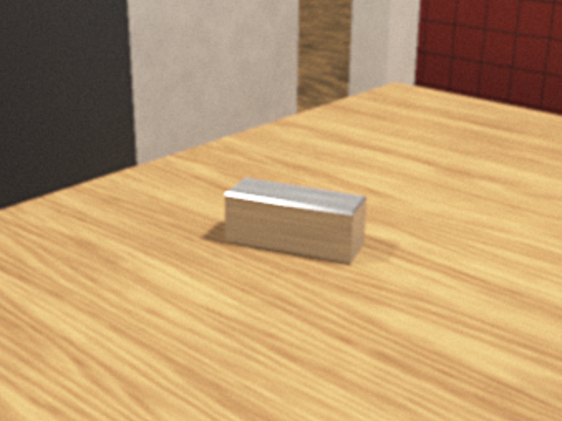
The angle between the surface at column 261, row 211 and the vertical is 0 deg.
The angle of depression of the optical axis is 24 deg.
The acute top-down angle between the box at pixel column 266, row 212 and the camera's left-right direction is 22 deg.
